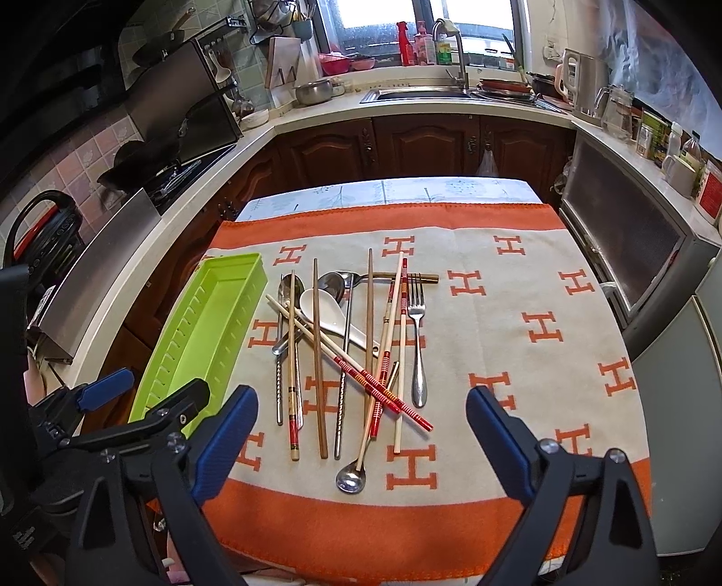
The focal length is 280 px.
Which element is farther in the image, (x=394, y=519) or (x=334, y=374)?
(x=334, y=374)

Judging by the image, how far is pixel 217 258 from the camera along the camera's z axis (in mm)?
392

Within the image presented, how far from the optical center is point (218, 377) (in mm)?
285

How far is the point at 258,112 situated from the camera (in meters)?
0.833

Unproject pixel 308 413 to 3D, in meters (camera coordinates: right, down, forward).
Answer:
(-0.055, 0.107, 0.269)

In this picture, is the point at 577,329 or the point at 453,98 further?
the point at 453,98

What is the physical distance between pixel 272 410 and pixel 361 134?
0.887m

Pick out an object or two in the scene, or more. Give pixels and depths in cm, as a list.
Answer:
- empty lime-green utensil tray (203,333): 35.9 cm
- white ceramic spoon (325,315): 33.1 cm
- small spoon (351,478): 21.2 cm
- fork (417,342): 29.6 cm
- sink (424,92): 87.7 cm
- cloth (541,288): 31.5 cm

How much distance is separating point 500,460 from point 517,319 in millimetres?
259

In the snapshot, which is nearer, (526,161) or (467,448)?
(467,448)

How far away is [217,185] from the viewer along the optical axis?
0.558m

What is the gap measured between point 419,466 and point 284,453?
13.3 cm

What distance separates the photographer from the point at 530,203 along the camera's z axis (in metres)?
0.444

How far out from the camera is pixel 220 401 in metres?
0.287

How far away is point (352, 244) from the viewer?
0.421 metres

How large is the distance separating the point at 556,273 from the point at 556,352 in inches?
5.30

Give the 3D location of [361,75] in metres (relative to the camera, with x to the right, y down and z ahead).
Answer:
(-0.003, -1.158, 0.989)

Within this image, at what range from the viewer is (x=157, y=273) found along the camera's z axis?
1.398 ft
